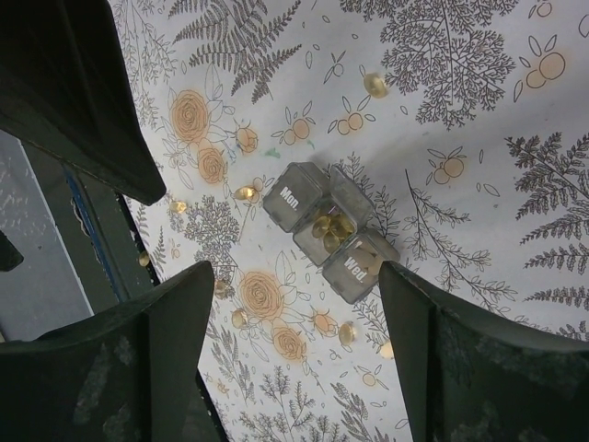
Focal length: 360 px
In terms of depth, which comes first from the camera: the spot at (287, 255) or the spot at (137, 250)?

the spot at (287, 255)

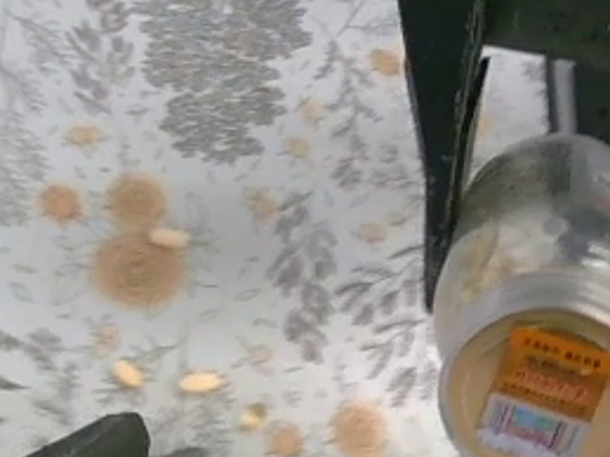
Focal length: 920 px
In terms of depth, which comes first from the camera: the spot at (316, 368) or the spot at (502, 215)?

the spot at (502, 215)

